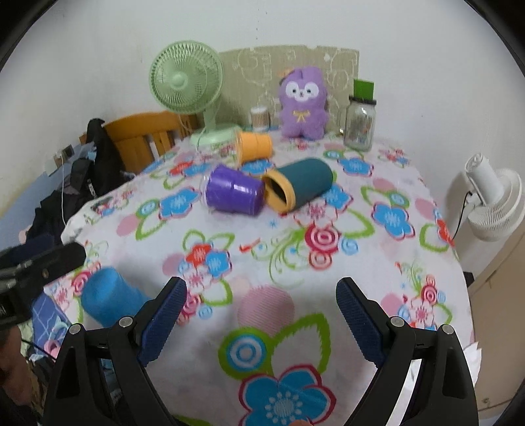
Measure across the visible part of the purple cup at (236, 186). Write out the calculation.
Physical span: about 6.0 cm
Endpoints: (227, 211), (242, 172)
Span in the image = sqrt((242 - 227)^2 + (211 - 172)^2) = 42 px
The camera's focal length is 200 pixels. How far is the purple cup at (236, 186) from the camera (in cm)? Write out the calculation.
Distance = focal length * physical span / span in the image = 200 * 6.0 / 42 = 28.6 cm
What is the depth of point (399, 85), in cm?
38.4
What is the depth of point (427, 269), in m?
0.197
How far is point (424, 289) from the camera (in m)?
0.179
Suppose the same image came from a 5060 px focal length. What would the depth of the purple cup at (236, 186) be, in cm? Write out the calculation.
Distance = focal length * physical span / span in the image = 5060 * 6.0 / 42 = 722.9 cm
